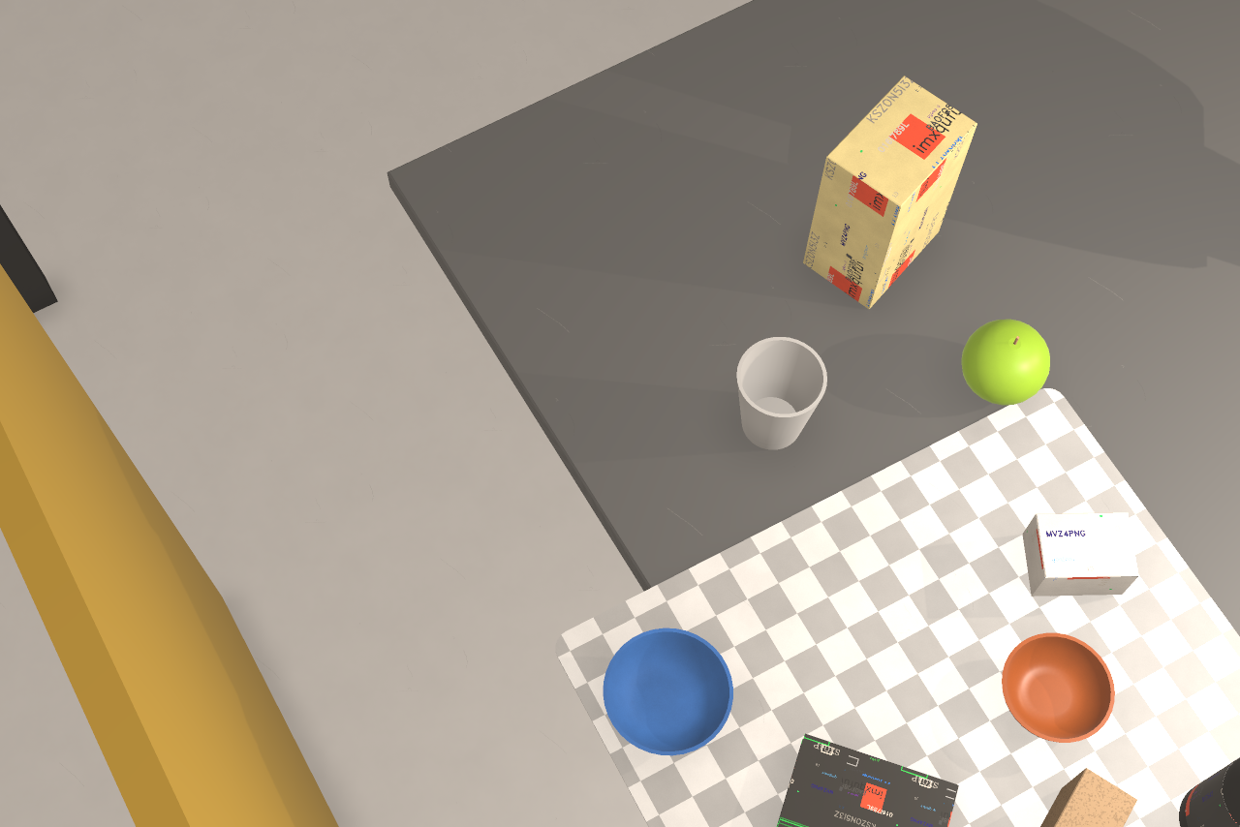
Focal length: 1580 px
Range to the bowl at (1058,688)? Approximately 1.22 metres
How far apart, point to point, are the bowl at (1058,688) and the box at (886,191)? Approximately 0.41 metres
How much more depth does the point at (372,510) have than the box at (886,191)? Approximately 0.83 metres
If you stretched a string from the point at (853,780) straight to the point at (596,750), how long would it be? Approximately 0.79 metres
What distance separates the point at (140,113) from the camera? Approximately 2.33 metres
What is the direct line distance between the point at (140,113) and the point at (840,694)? Approximately 1.56 metres
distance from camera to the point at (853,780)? Approximately 1.18 metres
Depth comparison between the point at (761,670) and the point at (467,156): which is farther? The point at (467,156)
